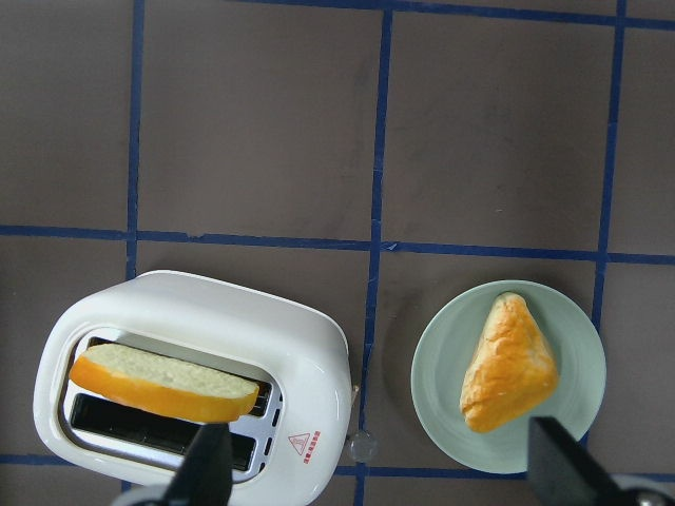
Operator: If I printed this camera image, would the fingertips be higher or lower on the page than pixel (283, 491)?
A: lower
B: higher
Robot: B: higher
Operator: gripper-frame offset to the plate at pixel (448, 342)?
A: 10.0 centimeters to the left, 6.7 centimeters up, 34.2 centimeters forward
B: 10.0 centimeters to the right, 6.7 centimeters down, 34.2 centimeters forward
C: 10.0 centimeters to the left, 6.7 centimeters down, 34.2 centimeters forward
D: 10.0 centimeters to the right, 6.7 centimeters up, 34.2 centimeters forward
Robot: B: 10.0 centimeters to the right, 6.7 centimeters down, 34.2 centimeters forward
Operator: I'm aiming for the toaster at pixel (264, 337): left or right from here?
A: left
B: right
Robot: A: left
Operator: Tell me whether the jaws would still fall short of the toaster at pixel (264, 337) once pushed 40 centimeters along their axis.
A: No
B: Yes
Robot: A: No
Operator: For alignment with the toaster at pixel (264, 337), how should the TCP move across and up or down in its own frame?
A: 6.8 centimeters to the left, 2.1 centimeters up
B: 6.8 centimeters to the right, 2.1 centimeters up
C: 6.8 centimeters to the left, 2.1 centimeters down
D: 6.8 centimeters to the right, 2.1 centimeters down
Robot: C: 6.8 centimeters to the left, 2.1 centimeters down
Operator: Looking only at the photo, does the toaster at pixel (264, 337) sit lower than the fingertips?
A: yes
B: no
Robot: B: no
